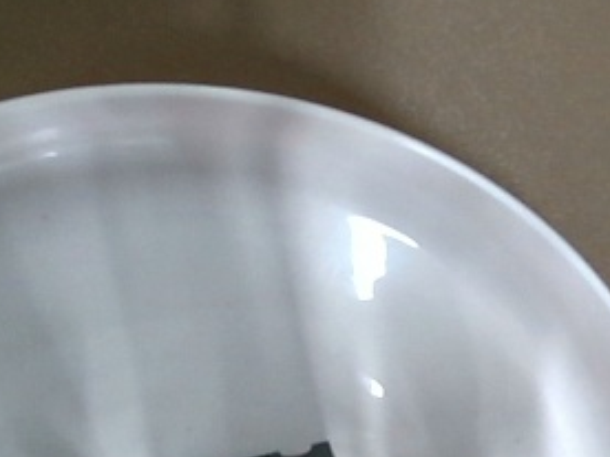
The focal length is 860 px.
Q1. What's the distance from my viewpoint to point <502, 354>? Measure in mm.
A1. 153 mm

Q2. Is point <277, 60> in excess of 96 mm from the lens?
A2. yes

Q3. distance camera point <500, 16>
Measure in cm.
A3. 14.5 cm

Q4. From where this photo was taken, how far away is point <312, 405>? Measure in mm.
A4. 155 mm

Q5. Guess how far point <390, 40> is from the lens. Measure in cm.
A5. 14.5 cm

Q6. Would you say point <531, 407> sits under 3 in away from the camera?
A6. no

